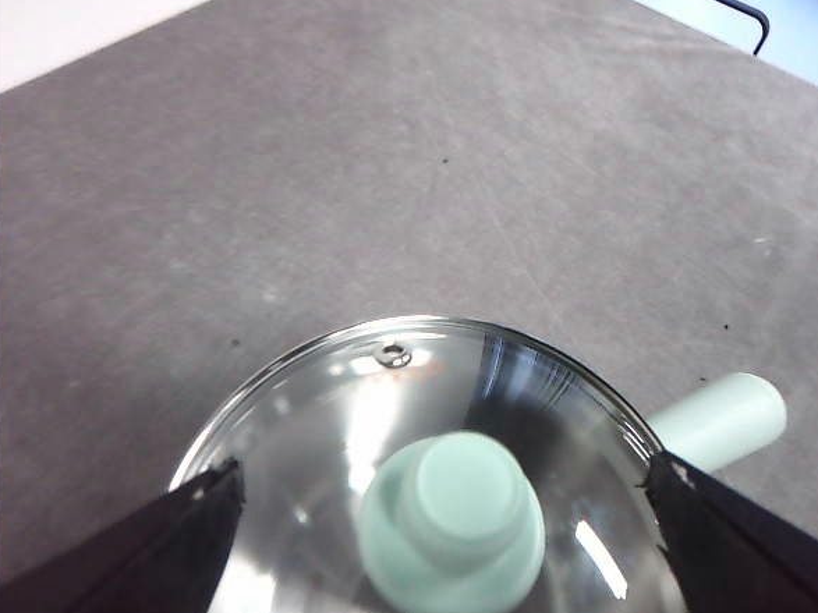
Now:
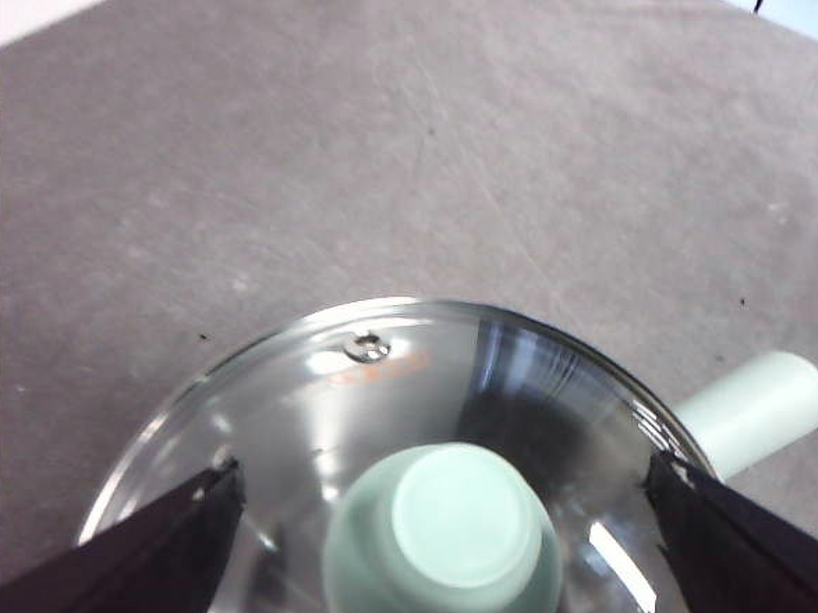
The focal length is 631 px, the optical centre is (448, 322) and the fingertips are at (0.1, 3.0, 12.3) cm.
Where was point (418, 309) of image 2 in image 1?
[435, 325]
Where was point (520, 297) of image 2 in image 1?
[522, 316]
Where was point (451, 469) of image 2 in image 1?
[462, 450]
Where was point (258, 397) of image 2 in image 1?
[302, 395]
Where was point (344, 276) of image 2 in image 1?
[363, 292]
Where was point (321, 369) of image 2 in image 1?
[354, 372]
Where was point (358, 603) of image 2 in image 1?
[388, 555]
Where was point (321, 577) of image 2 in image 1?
[354, 539]
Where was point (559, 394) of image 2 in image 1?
[555, 404]
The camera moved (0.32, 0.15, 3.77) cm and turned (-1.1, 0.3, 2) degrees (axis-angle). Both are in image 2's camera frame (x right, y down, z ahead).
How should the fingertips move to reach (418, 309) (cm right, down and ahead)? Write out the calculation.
In image 1: (435, 325)
Lens distortion: small
Corrected for the turn = (435, 325) rotated by (1.1, -0.3, -2) degrees = (432, 313)
Disparity in x = 432 - 418 = 14 px
Pixels from centre = 432 - 448 = -16 px
Depth = (focal length * move right - pixels from centre * move ahead) / disparity = (631 * 0.32 - (-16) * 3.77) / 14 = (201.92 - (-60.32)) / 14 = 262.24 / 14 = 18.7 cm
Right of the camera = (x - centre x) * depth / focal length = (418 - 448) * 18.7 / 631 = -0.9 cm
Down from the camera = (y - centre y) * depth / focal length = (309 - 322) * 18.7 / 631 = -0.4 cm
Offset = (right, down, depth) - fingertips = (-0.9, -0.4, 18.7) - (0.1, 3.0, 12.3) = (-1.0, -3.4, 6.4) cm
Would closing now pinch that exact spot? no
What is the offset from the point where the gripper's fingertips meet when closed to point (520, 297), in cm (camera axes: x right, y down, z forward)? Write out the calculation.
In image 1: (522, 316)
Lens distortion: small
Corrected for the turn = (522, 316) rotated by (1.1, -0.3, -2) degrees = (518, 301)
Disparity in y = 301 - 297 = 4 px, too small to triangulate
Estimated depth: about 38.6 cm
Right of the camera = (x - centre x) * depth / focal length = (520 - 448) * 38.6 / 631 = 4.4 cm
Down from the camera = (y - centre y) * depth / focal length = (297 - 322) * 38.6 / 631 = -1.5 cm
Offset = (right, down, depth) - fingertips = (4.4, -1.5, 38.6) - (0.1, 3.0, 12.3) = (4.3, -4.5, 26.3) cm
Would closing now pinch that exact spot? no
